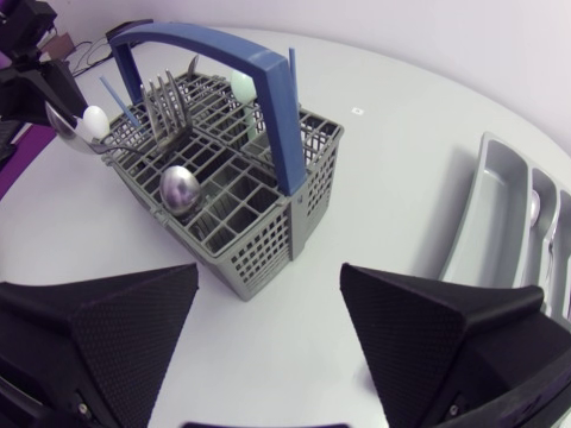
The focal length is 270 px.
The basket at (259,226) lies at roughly 16.7 centimeters from the camera.
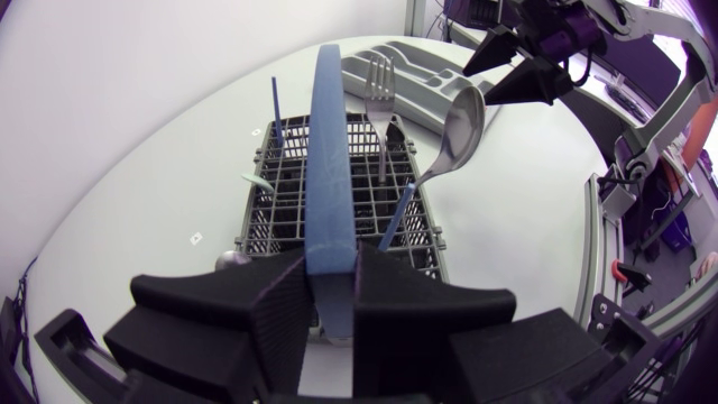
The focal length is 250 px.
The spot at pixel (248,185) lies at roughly 37.2 centimeters from the camera.
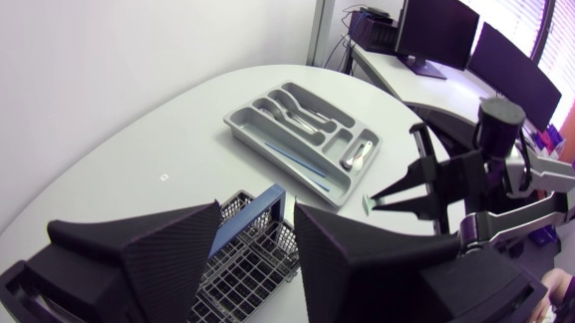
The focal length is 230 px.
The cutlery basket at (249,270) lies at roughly 28.0 centimeters from the camera.
